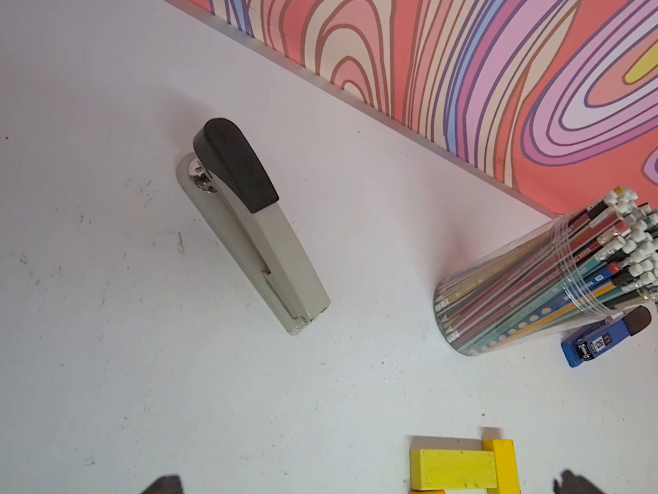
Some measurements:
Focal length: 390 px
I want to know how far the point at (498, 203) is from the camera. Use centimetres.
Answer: About 50.6 cm.
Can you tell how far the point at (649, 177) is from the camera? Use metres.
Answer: About 0.537 m.
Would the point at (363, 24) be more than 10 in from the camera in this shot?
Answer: Yes.
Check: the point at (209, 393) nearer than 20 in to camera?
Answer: Yes.
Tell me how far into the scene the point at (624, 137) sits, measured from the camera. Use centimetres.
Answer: About 48.8 cm.
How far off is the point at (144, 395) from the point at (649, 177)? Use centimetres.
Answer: About 67.9 cm.
